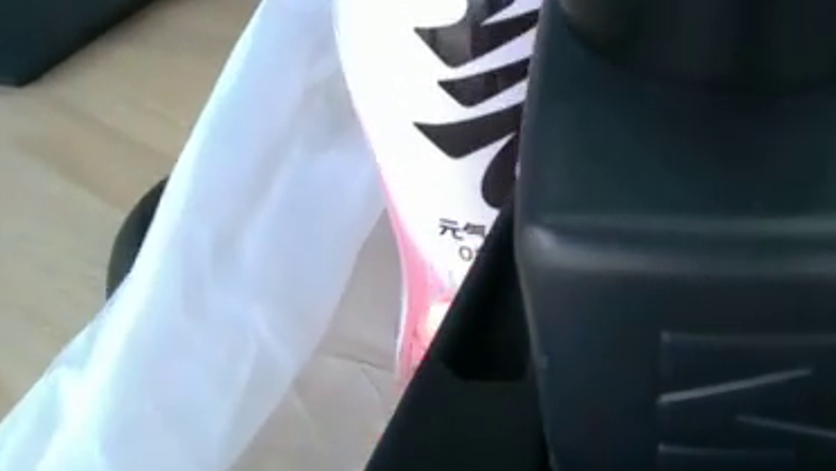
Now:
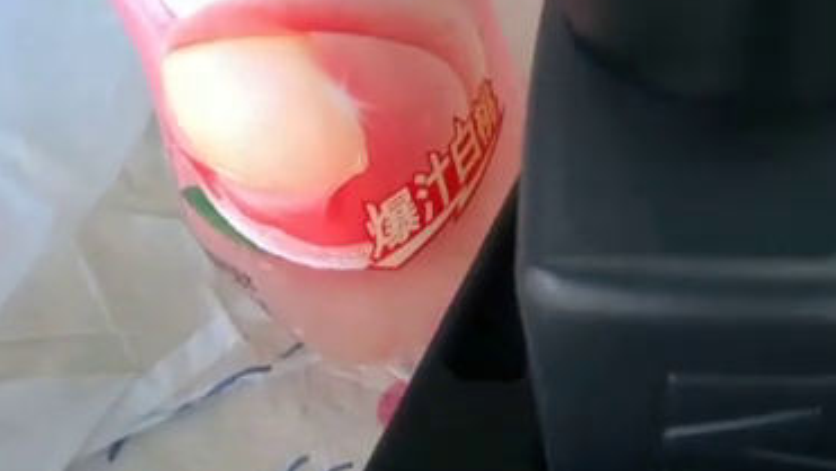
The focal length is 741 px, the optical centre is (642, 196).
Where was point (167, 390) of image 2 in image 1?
out of view
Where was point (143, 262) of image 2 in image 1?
[339, 397]
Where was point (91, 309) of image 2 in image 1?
[307, 430]
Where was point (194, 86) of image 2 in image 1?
hidden
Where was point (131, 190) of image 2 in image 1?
[332, 344]
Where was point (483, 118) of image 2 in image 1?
hidden
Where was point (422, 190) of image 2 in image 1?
hidden
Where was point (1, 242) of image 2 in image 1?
[260, 381]
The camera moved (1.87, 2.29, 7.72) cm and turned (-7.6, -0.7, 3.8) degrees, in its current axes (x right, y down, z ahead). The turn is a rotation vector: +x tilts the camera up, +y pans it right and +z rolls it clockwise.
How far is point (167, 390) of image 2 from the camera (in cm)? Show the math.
Match in image 1: out of view, so can't triangulate
Estimated depth ≈ 14.2 cm
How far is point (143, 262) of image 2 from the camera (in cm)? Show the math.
Match in image 1: (339, 397)
Lens distortion: small
Corrected for the turn = (339, 397) rotated by (7.6, 0.7, -3.8) degrees = (368, 312)
Shift in x = 368 − 143 = 225 px
Pixels from centre = 368 − 642 = -274 px
Depth = (focal length × move right − pixels from centre × move ahead) ÷ shift = (741 × 1.87 − (-274) × 7.72) ÷ 225 = (1385.67 − (-2115.28)) ÷ 225 = 3500.95 ÷ 225 = 15.6 cm
